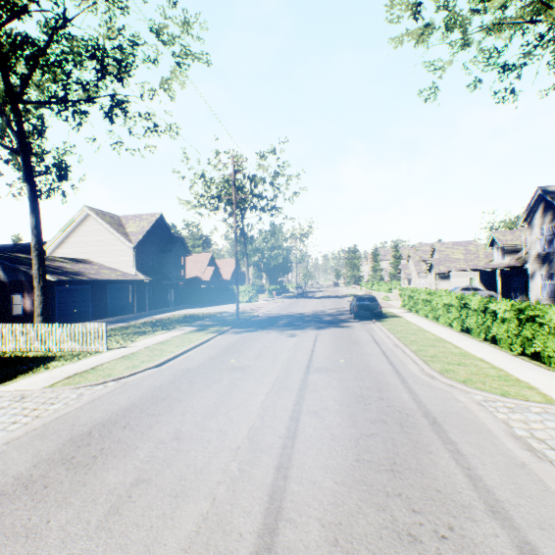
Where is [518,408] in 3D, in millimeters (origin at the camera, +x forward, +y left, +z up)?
(6661, -5059, -2758)

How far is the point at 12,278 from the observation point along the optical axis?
2244cm

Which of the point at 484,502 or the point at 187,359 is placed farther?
the point at 187,359

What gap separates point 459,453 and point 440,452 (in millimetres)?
279

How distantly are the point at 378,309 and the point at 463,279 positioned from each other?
2871 cm

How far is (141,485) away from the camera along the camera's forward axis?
4.46 metres

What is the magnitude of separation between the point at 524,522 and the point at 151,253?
3626cm

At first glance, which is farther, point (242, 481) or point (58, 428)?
point (58, 428)

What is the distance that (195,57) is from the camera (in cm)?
1677

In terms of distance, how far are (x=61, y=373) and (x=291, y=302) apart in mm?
31251

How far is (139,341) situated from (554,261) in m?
28.5

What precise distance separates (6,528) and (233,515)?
107 inches

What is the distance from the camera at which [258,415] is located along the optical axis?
6719 mm

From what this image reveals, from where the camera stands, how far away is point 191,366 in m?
10.9

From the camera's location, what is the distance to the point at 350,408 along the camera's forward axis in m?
6.92

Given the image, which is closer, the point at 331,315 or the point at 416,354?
the point at 416,354

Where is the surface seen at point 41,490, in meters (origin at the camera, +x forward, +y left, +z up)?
(4.40, 3.34, -3.03)

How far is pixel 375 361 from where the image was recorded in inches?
427

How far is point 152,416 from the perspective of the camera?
6.81 m

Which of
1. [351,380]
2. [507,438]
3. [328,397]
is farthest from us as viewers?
[351,380]

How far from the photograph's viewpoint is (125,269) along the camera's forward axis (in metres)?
32.0

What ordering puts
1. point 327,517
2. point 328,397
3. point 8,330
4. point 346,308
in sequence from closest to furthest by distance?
point 327,517 < point 328,397 < point 8,330 < point 346,308

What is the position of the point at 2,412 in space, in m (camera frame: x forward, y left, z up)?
(7.17, 6.36, -3.12)
